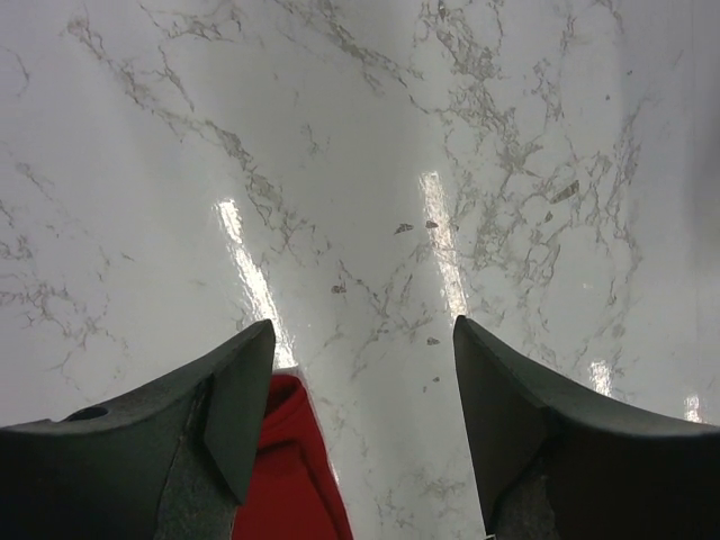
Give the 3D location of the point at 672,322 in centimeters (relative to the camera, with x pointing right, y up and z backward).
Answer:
(26.6, -4.4, -38.0)

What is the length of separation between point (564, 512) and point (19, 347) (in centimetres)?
32.9

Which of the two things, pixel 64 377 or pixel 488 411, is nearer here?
pixel 488 411

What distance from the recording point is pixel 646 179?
0.34m

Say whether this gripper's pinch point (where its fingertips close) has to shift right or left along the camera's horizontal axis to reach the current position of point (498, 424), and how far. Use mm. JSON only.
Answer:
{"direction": "right", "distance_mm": 32}

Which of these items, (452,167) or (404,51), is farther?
(452,167)

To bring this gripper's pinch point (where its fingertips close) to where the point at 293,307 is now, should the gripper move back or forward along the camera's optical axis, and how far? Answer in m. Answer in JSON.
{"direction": "forward", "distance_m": 0.160}

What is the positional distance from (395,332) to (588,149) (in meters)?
0.20

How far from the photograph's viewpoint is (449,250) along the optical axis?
1.050 ft

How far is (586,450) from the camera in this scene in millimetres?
60

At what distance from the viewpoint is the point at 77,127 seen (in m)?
0.25

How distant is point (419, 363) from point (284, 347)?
0.342 feet

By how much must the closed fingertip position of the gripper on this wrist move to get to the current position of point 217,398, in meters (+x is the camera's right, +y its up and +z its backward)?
(-0.030, -0.008, 0.056)

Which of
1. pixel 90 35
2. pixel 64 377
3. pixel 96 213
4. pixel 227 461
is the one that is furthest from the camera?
pixel 64 377

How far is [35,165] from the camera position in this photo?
0.832 ft

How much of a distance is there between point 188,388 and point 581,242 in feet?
1.07

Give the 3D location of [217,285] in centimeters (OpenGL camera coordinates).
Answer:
(-9.9, -0.9, -29.4)

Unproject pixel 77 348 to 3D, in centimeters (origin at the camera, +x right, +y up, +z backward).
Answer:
(-19.0, -5.0, -28.7)

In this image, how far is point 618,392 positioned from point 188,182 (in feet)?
1.28

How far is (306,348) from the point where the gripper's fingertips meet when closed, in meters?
0.18

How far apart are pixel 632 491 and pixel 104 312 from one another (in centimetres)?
30.7

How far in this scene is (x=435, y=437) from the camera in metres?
0.36

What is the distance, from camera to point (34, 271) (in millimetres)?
269

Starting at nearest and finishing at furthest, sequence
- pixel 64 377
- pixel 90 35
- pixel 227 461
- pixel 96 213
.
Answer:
pixel 227 461 → pixel 90 35 → pixel 96 213 → pixel 64 377

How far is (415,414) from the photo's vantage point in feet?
1.16

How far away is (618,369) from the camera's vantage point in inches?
15.06
